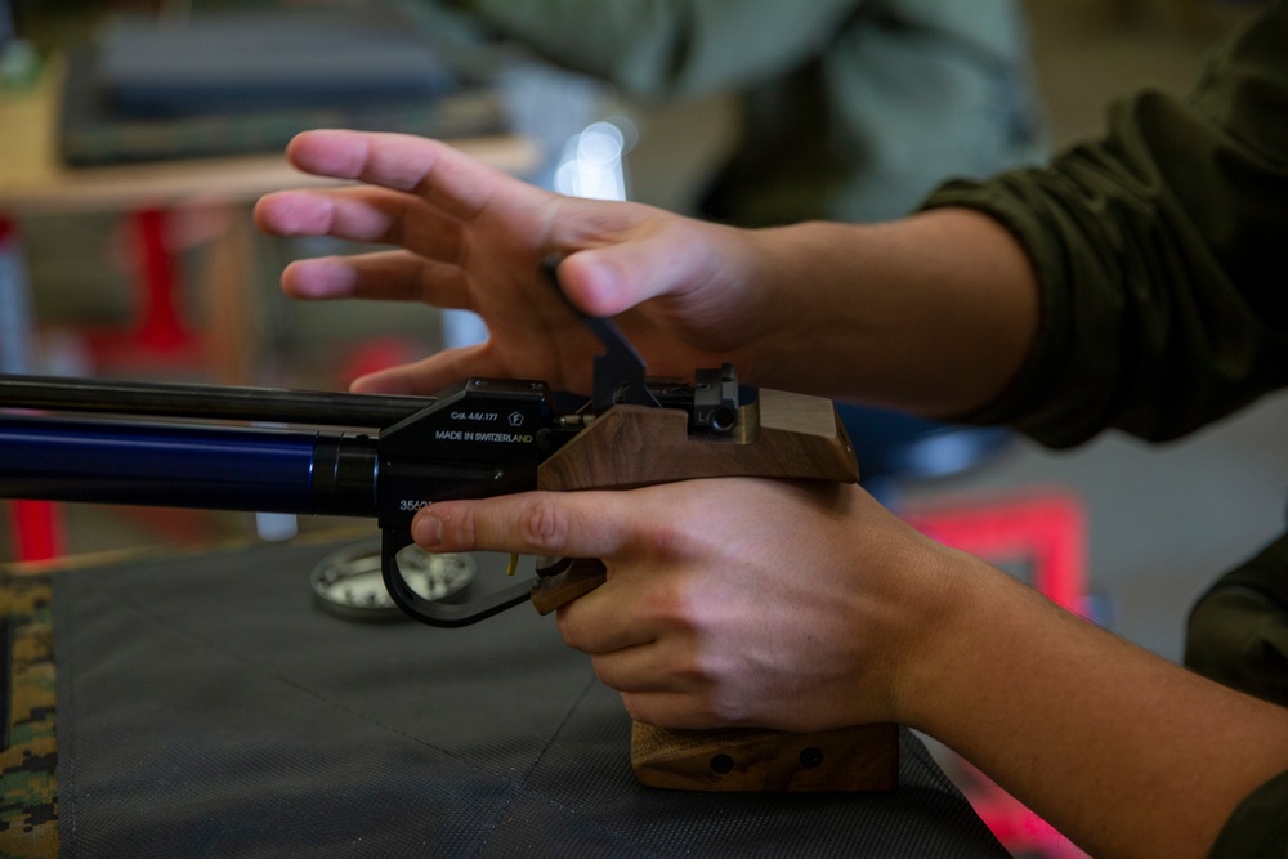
- Looking at this photo, is the round metal plate or the wooden pistol grip @ <683, 456> farther from where the picture was taken?
- the round metal plate
- Guess how far point <1117, 147> is from the lens. No need to be exact.
- around 854 millimeters
- Is point <1253, 283> at a shallower depth than point <238, 488>?
- no
- Estimate the camera's range to the trigger guard. No need to be exact.
- around 691 millimeters
